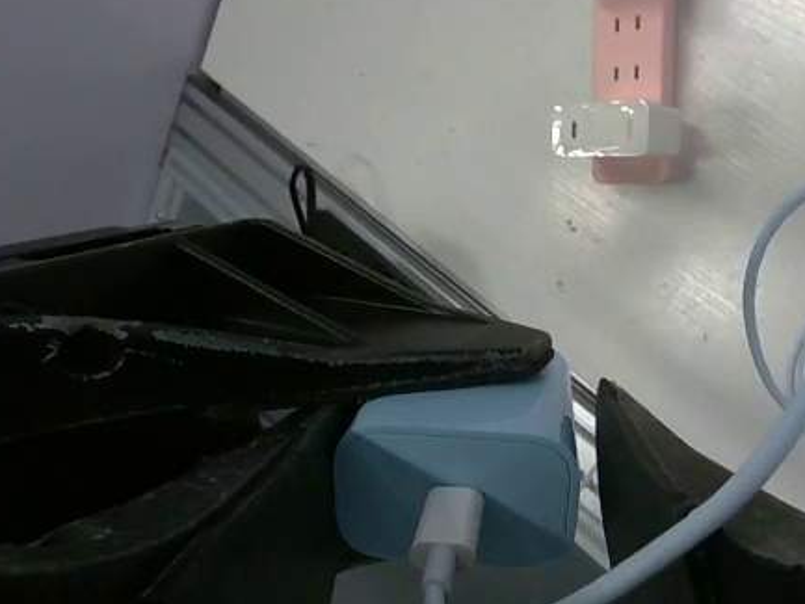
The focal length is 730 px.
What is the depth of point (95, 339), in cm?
11.3
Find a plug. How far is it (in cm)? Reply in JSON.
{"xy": [454, 525], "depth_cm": 11.3}
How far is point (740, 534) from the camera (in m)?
0.07
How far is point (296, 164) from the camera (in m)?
0.61
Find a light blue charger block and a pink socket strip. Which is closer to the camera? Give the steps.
Light blue charger block: pixel (486, 443), depth ≈ 11.9 cm
Pink socket strip: pixel (633, 45), depth ≈ 42.6 cm
Depths: 11.9 < 42.6
Closer to the camera: light blue charger block
